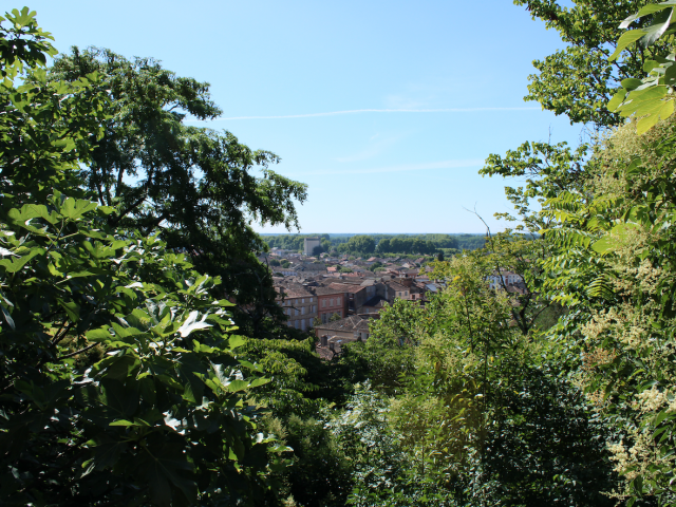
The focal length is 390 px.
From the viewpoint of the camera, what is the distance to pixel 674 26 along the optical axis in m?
1.27

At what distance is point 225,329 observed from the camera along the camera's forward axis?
7.98ft

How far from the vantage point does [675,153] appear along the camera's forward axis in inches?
110

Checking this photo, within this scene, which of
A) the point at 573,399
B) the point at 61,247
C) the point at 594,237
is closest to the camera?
the point at 61,247

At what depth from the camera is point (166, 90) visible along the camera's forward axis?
643 inches

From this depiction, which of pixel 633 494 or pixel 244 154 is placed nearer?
pixel 633 494

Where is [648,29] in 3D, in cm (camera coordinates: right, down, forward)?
(95, -69, 119)

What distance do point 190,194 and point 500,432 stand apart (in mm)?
14542

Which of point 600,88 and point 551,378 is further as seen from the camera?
point 600,88

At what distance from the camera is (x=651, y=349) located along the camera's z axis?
2477 mm

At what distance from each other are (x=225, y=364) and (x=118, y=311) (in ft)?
2.53

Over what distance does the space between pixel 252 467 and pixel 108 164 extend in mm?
15024

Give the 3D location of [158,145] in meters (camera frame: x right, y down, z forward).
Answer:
(-6.79, -4.11, 14.66)

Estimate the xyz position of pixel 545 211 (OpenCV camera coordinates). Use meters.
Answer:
(2.68, -0.54, 4.99)

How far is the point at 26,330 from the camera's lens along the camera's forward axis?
66.2 inches

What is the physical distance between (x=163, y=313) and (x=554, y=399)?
4.81m

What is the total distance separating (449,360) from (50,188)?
4006mm

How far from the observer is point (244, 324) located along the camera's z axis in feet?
48.9

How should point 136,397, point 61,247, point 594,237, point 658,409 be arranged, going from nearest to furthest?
point 136,397 < point 61,247 < point 658,409 < point 594,237

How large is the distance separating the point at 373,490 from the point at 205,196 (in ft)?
45.5

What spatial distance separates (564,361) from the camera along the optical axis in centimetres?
478

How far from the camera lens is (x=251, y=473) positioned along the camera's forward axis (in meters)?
2.10

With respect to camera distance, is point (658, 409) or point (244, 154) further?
point (244, 154)
